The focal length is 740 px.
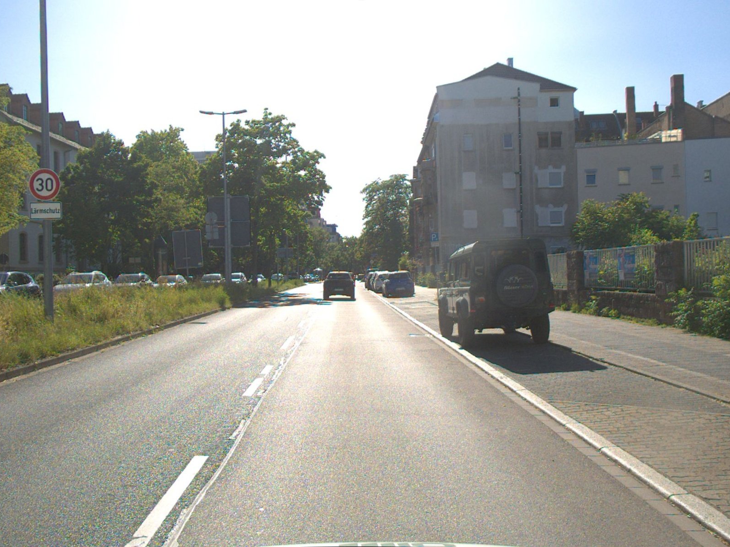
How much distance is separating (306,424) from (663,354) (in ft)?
22.8

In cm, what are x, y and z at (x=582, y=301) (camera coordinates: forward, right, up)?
(2303, 679, -83)

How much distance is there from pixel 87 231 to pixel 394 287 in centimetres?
2162

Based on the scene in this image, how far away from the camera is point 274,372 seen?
36.5 feet

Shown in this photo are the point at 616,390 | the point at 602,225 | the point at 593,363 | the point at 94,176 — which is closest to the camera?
the point at 616,390

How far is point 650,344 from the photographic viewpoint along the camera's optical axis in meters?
13.2

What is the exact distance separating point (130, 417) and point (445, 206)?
6680 centimetres

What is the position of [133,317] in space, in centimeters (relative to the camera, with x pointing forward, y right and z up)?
(1804, -568, -104)

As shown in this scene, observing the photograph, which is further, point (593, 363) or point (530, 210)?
point (530, 210)

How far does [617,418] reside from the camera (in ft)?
24.5

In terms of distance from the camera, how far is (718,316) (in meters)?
14.2

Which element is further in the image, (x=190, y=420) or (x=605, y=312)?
(x=605, y=312)

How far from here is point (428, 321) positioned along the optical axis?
22530mm

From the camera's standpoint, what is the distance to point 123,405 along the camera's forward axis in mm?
8288

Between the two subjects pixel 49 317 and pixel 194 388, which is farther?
pixel 49 317

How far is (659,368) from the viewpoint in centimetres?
1059

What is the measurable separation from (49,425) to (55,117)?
7230 centimetres

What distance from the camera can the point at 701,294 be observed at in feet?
51.3

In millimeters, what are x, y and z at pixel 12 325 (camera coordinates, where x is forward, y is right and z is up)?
(11997, -5770, -807)

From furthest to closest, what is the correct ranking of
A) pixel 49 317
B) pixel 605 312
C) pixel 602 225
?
pixel 602 225, pixel 605 312, pixel 49 317

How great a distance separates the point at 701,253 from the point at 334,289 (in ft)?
85.1

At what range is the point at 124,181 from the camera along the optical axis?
54271 millimetres

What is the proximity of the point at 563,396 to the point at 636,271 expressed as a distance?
1147 centimetres
